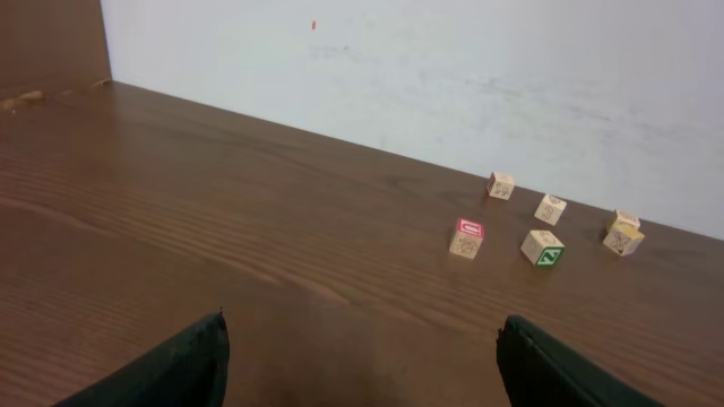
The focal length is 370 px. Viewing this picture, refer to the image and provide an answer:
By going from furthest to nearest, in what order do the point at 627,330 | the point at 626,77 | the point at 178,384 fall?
the point at 626,77
the point at 627,330
the point at 178,384

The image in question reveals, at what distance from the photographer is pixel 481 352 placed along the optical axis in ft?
1.02

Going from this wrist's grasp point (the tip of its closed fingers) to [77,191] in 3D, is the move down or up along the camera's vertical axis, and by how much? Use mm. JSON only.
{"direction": "up", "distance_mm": 47}

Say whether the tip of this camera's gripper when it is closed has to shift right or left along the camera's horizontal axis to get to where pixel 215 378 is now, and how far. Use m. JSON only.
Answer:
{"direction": "left", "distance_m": 0.035}

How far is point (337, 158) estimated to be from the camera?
0.57m

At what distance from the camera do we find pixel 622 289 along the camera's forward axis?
1.395 ft

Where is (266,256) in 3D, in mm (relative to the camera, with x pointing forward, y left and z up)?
(359, 96, -51)

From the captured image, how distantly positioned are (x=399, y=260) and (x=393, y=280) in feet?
0.11

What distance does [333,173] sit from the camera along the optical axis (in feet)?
1.73

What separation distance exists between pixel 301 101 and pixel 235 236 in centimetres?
31.1

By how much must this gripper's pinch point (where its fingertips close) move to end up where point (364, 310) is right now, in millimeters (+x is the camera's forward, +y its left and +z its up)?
(229, -1, -60)

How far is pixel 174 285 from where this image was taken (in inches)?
12.06

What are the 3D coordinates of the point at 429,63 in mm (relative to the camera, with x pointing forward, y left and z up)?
(540, -94, 206)

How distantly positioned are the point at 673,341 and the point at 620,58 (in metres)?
0.36

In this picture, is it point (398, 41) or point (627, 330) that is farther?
point (398, 41)

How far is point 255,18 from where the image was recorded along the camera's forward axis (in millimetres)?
554

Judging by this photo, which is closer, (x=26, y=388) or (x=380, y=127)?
(x=26, y=388)

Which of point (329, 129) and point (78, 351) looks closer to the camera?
point (78, 351)

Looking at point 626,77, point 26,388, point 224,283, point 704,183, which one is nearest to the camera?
point 26,388

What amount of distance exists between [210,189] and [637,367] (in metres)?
0.47

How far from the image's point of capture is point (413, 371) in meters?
0.28

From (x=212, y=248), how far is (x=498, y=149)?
44.6 centimetres

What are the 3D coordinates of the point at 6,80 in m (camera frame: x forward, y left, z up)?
(0.495, 0.488, 0.167)

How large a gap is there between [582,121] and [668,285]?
0.25 metres

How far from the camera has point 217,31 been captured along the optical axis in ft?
1.88

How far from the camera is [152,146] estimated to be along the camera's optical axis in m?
0.49

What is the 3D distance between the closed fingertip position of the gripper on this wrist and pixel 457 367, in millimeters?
234
